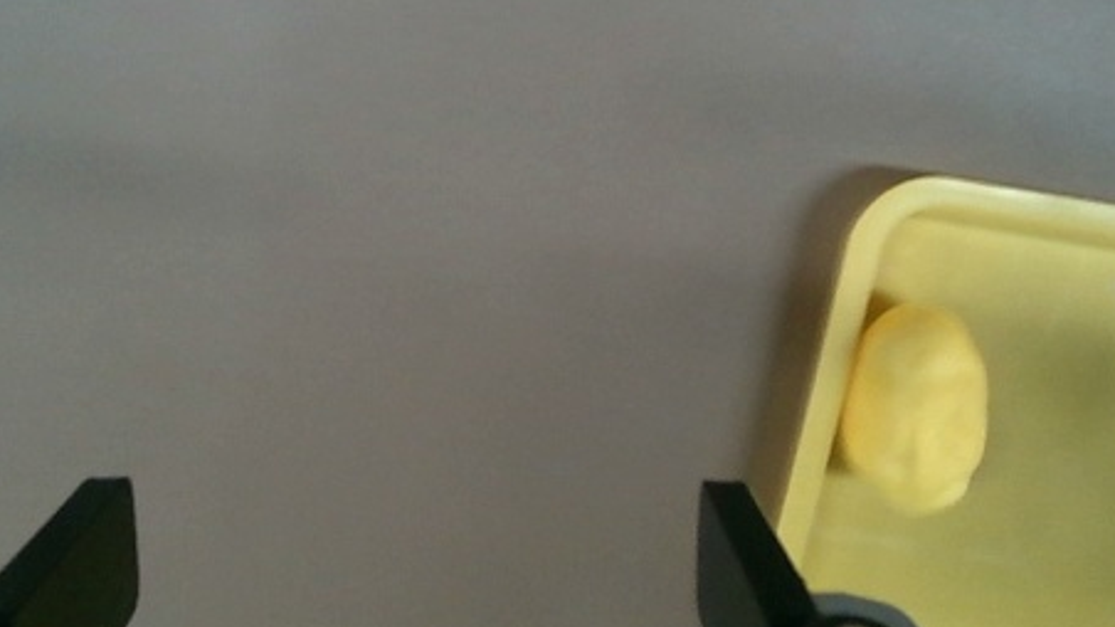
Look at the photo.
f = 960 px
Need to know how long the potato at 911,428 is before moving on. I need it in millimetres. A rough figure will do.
88 millimeters
